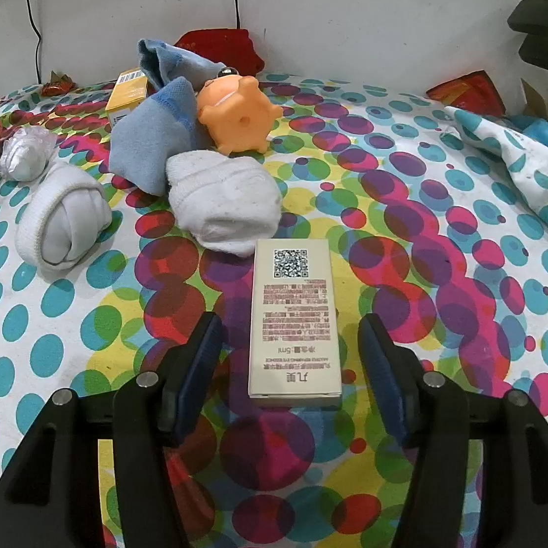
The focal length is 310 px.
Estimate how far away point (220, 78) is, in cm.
18.7
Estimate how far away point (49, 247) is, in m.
0.119
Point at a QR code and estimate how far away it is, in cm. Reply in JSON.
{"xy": [291, 264], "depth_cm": 11.4}
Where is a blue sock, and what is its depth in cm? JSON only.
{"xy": [162, 61], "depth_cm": 15.8}
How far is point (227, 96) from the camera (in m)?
0.170
